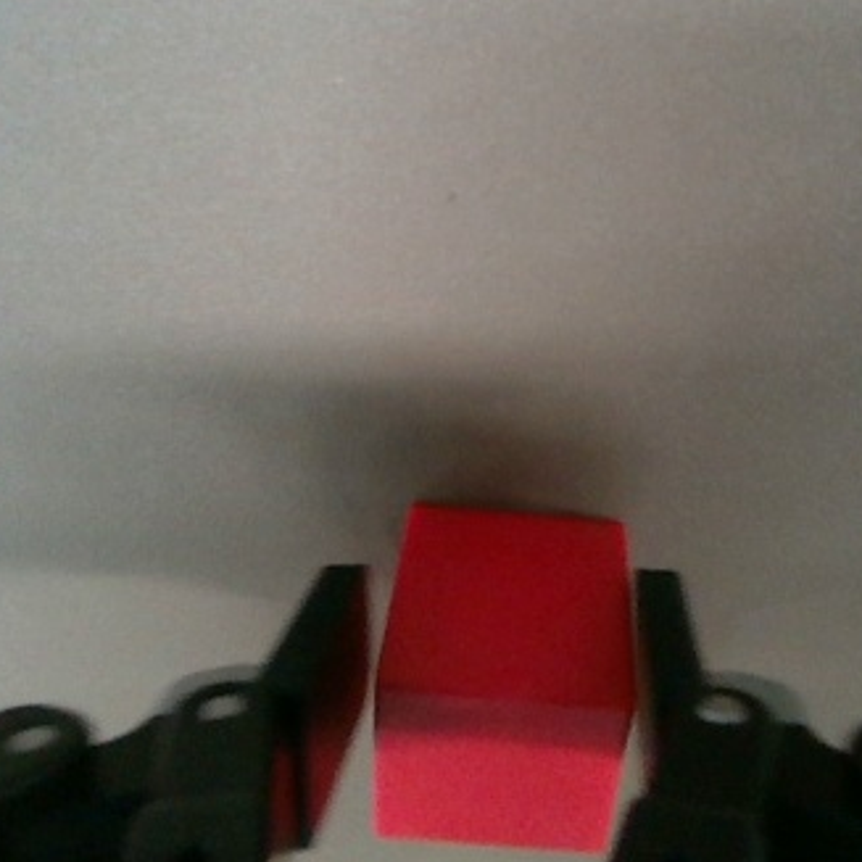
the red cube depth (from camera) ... 5 inches
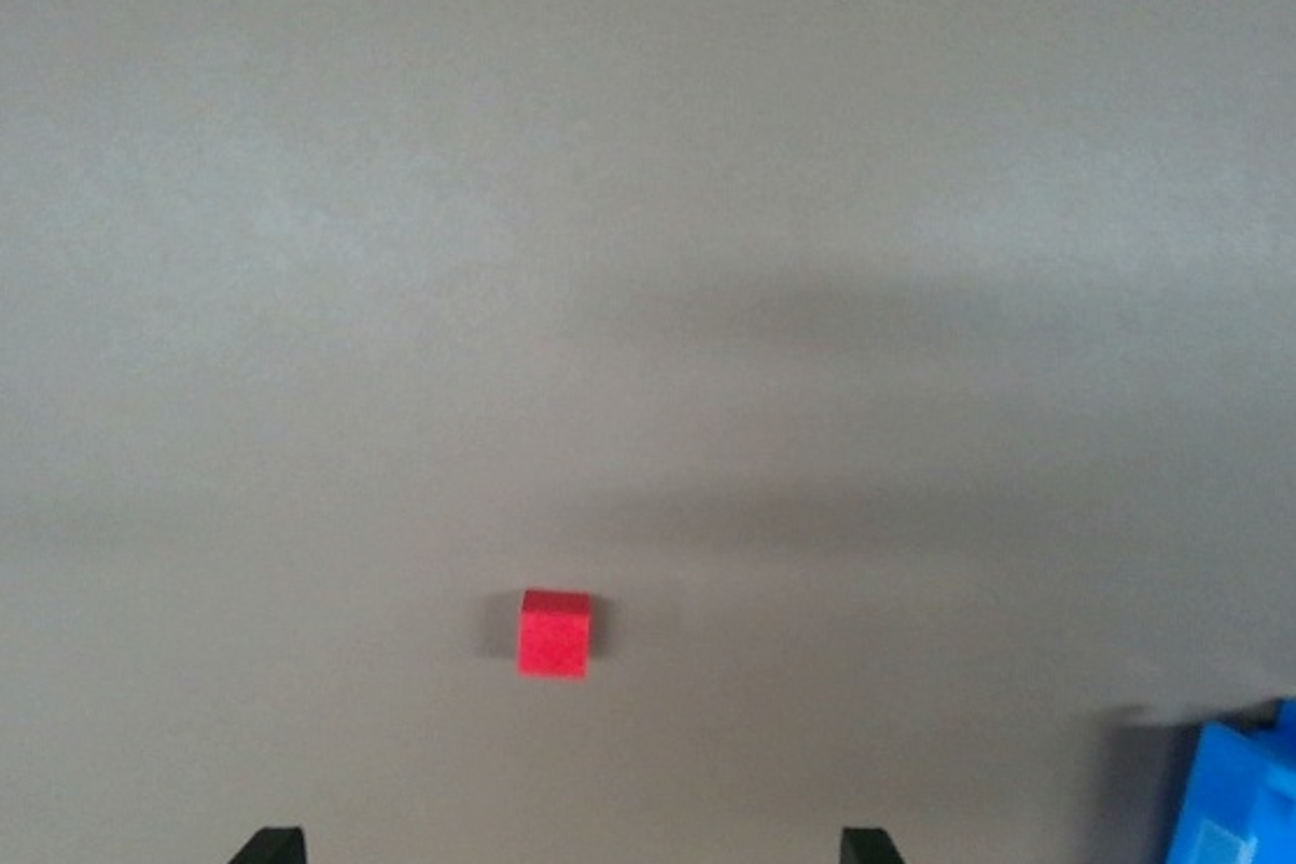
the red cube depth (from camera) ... 18 inches
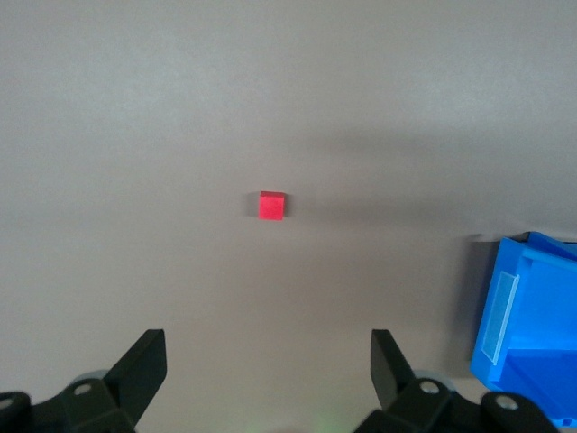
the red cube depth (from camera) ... 20 inches
